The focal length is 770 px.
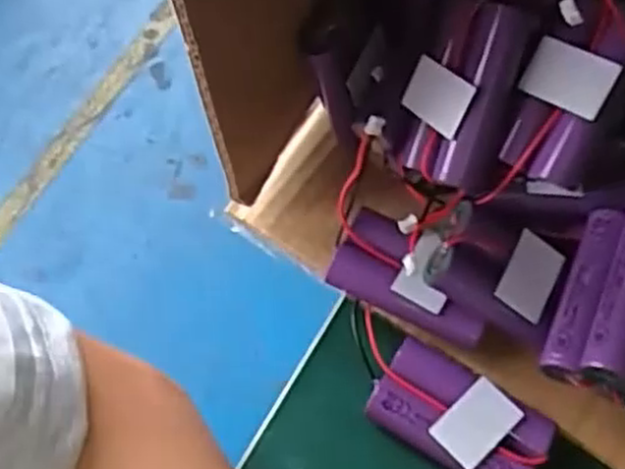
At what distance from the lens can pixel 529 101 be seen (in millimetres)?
277

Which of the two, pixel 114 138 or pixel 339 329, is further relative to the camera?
pixel 114 138

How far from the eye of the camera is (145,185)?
1199 mm

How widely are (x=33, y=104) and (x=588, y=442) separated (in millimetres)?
1219

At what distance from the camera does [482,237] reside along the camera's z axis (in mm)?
281

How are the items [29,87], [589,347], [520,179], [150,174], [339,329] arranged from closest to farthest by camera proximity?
1. [589,347]
2. [520,179]
3. [339,329]
4. [150,174]
5. [29,87]

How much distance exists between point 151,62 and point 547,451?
110.4cm

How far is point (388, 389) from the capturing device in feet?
0.959

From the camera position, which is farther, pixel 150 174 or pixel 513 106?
pixel 150 174

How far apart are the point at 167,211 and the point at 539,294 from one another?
3.128 feet

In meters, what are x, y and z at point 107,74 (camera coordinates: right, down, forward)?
(-0.337, -0.263, 1.280)

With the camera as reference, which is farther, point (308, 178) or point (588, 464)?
point (308, 178)

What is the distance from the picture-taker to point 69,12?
54.78 inches

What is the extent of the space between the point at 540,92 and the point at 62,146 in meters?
1.064

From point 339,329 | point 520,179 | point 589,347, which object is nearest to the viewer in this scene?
point 589,347

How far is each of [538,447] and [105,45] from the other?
1.203 meters

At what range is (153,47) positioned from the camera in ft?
4.164

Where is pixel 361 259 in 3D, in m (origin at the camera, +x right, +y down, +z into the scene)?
(0.019, 0.010, 0.306)

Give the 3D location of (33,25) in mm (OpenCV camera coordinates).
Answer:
(-505, -379, 1414)

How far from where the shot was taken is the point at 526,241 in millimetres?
285

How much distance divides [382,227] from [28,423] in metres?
0.155

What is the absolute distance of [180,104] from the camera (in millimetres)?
1242

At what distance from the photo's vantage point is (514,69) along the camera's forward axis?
276 millimetres
